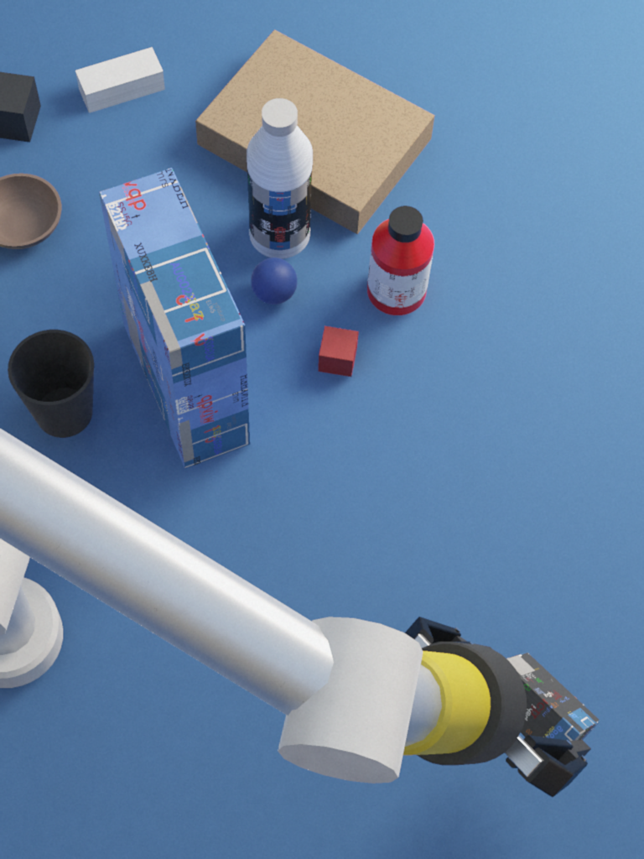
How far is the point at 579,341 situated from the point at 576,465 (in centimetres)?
12.5

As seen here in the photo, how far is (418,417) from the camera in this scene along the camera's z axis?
4.429 ft

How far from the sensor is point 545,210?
1.450 m

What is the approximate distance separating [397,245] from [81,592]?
403 mm

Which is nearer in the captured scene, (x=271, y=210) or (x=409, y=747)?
(x=409, y=747)

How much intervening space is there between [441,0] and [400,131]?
206 mm

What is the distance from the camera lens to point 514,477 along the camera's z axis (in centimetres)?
132.6

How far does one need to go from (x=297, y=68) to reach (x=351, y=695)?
0.831 m

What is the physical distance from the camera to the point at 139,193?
3.908ft

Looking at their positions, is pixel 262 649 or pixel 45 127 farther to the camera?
pixel 45 127

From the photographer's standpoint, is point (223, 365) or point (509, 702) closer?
point (509, 702)

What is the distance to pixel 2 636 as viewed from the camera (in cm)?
117.1

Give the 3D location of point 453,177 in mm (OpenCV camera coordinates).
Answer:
(128, -245, 1464)

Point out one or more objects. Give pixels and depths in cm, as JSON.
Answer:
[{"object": "bowl", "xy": [27, 210], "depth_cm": 143.0}, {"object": "block", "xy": [120, 80], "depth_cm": 147.0}]

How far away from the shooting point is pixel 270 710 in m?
1.230

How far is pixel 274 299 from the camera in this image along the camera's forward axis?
137.2 centimetres

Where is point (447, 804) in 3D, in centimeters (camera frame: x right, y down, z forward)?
(10.0, 29.9, 120.1)

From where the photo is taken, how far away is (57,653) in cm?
123.9
